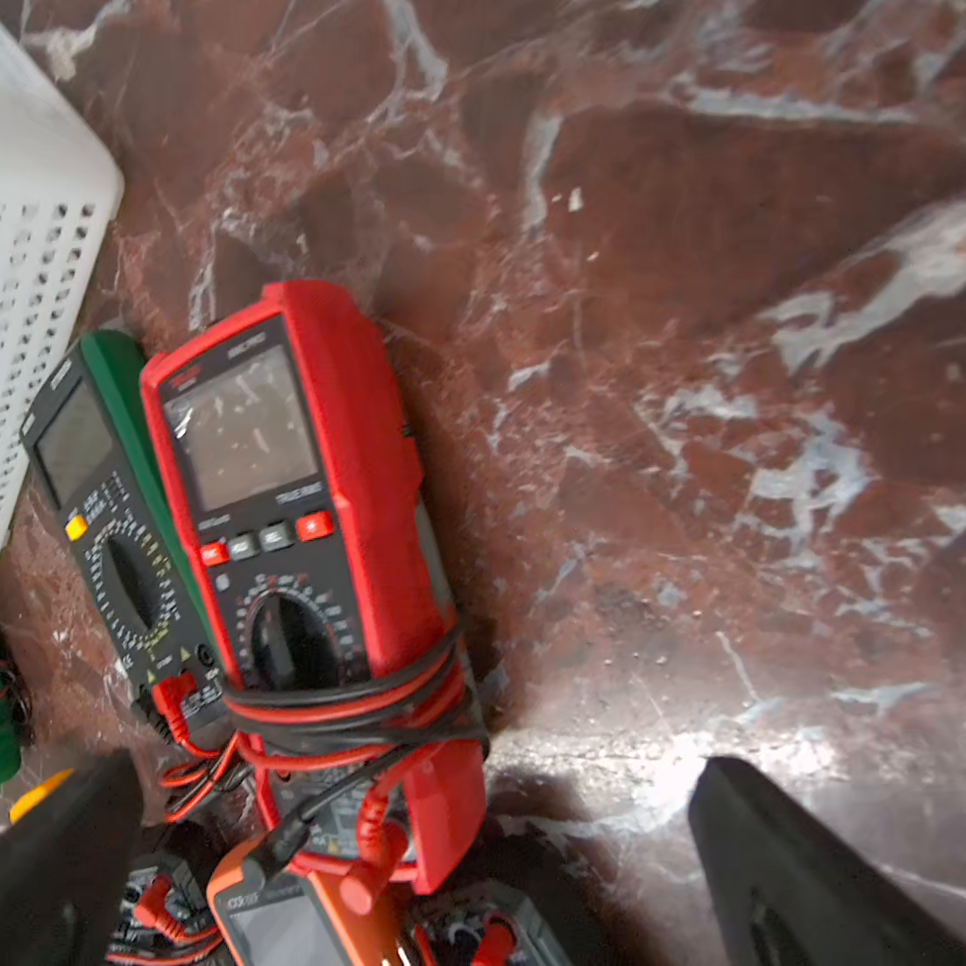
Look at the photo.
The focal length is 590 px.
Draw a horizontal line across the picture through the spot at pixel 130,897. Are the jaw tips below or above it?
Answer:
Above
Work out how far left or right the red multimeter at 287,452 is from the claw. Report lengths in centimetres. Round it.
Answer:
left: 4
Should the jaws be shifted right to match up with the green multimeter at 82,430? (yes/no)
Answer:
No
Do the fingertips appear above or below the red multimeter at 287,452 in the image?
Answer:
Below
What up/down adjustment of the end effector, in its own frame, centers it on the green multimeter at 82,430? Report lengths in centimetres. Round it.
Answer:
down: 3
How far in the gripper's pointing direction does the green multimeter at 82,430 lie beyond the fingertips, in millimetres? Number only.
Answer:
184
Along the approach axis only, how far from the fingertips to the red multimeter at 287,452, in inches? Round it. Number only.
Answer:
4
